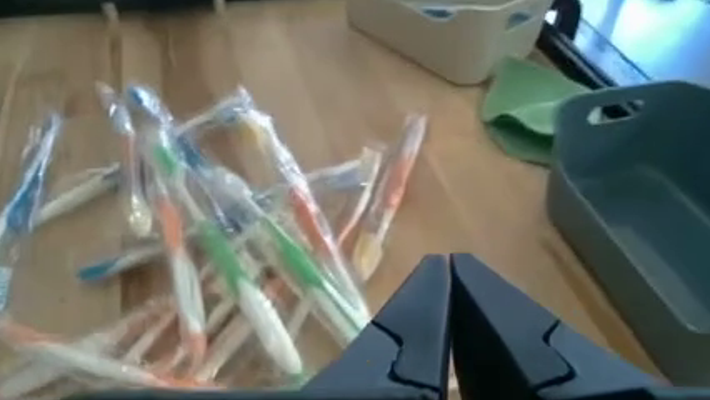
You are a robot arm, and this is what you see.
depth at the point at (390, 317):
7.6 centimeters
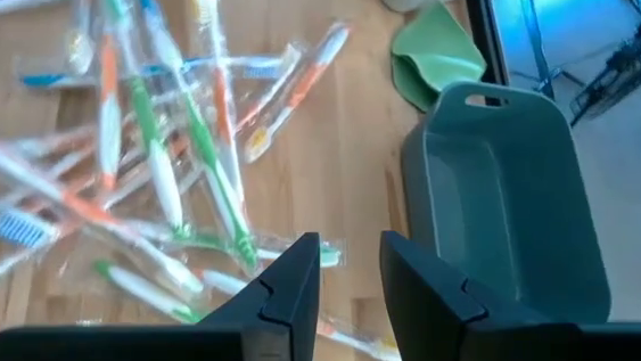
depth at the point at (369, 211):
33.1 centimeters
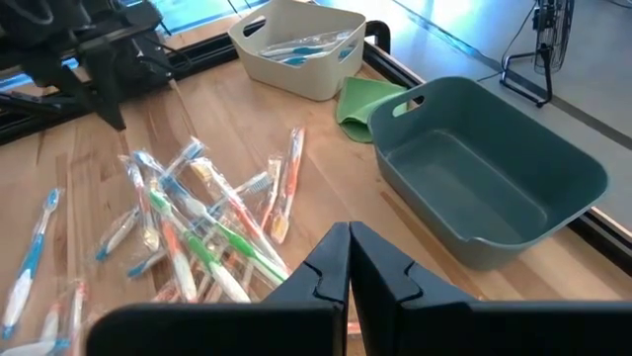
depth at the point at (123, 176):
43.9 centimeters
